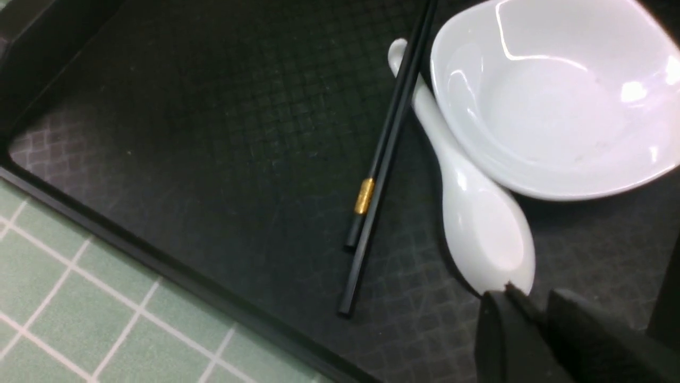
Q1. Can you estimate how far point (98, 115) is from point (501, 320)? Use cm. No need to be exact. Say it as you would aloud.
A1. twenty-nine centimetres

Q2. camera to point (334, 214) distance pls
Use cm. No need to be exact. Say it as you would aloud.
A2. twenty-six centimetres

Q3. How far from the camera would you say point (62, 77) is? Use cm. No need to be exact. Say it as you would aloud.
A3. thirty-one centimetres

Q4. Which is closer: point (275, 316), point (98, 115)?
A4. point (275, 316)

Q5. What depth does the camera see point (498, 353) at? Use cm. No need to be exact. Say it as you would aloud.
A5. nine centimetres

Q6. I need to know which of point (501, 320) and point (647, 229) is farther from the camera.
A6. point (647, 229)

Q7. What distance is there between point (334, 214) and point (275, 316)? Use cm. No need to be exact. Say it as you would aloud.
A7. six centimetres

